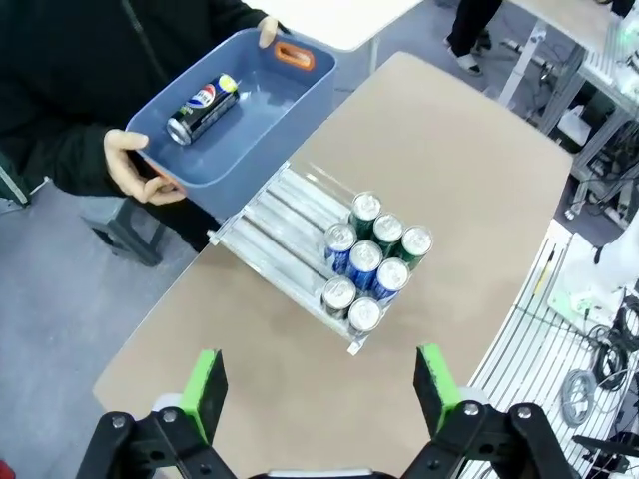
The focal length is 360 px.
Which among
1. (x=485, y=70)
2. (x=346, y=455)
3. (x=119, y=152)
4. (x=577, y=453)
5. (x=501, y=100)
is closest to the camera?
(x=119, y=152)

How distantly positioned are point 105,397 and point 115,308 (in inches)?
43.73

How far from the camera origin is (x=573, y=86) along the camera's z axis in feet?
4.20

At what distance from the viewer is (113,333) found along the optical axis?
1521 millimetres

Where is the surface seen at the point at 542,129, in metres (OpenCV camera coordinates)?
(1.228, -0.622, 1.657)

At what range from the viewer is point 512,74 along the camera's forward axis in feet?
4.99

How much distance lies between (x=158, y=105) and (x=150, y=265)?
1378mm

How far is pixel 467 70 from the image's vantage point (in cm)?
210.4

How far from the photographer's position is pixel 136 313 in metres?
1.57

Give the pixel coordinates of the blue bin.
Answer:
(275, 120)

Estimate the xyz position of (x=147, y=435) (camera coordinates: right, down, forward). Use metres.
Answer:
(-0.052, 0.058, 0.087)

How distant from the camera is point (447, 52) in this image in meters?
2.19

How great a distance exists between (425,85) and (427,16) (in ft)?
6.82

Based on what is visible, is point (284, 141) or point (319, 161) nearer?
point (284, 141)

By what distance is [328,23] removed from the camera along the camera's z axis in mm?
1006

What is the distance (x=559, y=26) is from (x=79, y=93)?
1.64 meters

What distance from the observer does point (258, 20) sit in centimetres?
58.2

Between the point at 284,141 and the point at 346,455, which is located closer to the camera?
the point at 284,141
